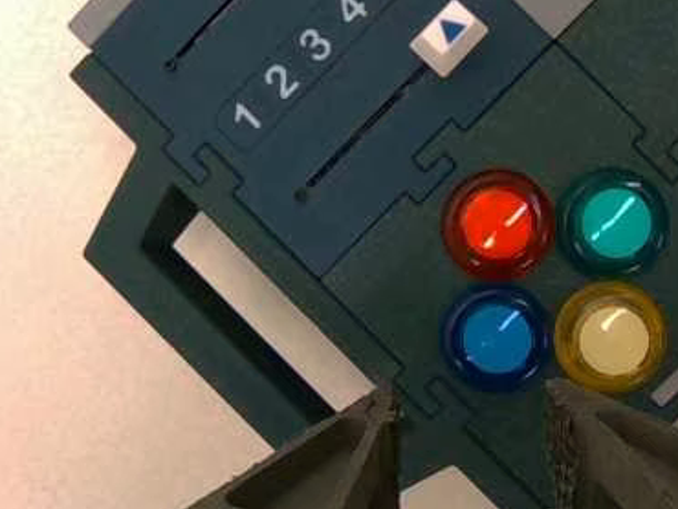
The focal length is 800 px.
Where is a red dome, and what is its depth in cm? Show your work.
Pixel: (497, 222)
Opposite edges: (442, 225), (554, 225)
Span in the image = 554 - 442 = 112 px
Actual span ≈ 3.2 cm
Depth = focal length · actual span / span in the image = 800 · 3.2 / 112 = 22.9 cm
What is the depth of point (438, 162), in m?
0.23
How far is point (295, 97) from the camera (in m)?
0.24
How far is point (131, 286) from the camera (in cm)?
24.2
